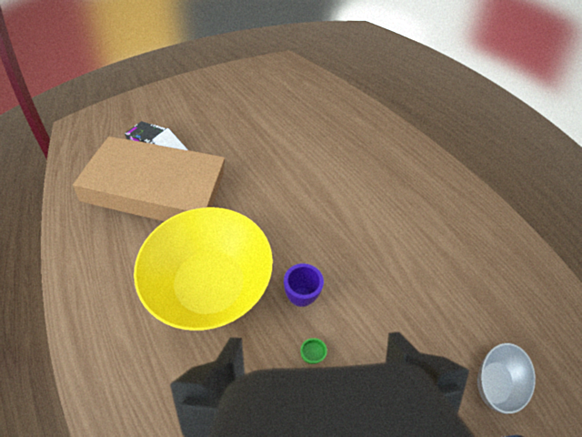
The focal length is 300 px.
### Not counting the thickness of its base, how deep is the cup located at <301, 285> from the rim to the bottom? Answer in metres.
0.042 meters

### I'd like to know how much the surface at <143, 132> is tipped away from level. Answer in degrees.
0 deg

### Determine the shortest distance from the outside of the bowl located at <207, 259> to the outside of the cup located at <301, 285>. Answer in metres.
0.017 meters

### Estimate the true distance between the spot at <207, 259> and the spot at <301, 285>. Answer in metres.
0.135 meters

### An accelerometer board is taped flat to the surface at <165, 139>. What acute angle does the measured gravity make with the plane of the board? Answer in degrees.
48 deg

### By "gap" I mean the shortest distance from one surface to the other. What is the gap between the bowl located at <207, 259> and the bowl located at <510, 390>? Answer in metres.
0.283 meters

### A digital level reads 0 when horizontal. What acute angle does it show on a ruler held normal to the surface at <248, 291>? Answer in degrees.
39 deg

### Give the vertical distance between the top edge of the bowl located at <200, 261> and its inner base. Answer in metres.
0.049 meters

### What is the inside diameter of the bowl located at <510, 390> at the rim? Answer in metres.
0.090 meters

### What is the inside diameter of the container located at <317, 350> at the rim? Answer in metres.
0.026 meters

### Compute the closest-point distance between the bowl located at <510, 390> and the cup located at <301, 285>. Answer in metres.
0.227 meters

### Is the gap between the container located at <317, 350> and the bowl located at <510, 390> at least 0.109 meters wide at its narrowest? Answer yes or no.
Yes

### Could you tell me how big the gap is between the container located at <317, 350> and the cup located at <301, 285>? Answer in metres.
0.041 meters

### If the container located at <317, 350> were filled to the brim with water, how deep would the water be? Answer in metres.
0.010 meters

